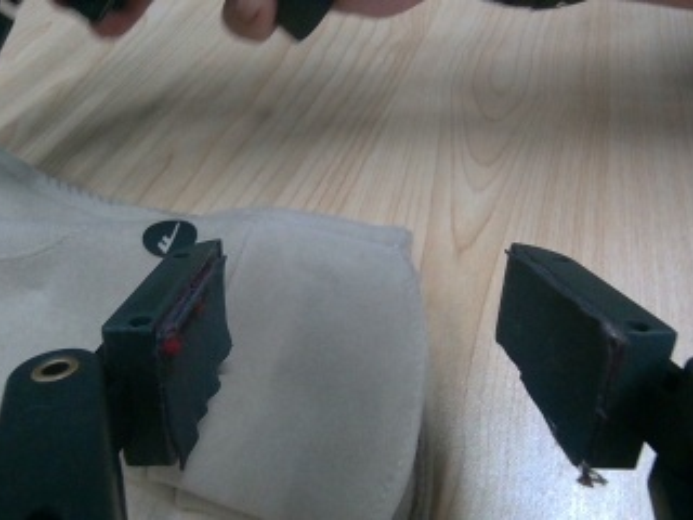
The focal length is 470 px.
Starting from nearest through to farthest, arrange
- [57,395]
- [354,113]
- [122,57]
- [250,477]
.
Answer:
1. [57,395]
2. [250,477]
3. [354,113]
4. [122,57]

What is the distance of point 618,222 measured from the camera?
0.172 m

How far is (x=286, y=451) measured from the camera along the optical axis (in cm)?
10.1

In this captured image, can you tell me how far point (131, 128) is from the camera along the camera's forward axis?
0.722ft

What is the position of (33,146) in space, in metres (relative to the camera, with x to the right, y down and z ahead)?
(-0.149, -0.054, 0.215)

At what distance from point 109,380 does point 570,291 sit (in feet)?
0.245

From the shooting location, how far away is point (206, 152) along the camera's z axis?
0.206m

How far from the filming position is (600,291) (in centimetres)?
8.0

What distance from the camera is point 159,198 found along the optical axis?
0.189m

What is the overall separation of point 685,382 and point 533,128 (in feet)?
0.525

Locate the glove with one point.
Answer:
[295,358]

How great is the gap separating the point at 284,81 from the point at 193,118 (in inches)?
1.97

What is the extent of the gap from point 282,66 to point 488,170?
126mm

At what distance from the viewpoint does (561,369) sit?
8.1cm

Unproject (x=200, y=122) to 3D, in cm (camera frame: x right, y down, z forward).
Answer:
(-7.0, -6.5, 22.0)

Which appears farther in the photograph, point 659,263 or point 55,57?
point 55,57

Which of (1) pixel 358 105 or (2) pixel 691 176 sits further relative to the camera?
(1) pixel 358 105

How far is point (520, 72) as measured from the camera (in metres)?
0.231
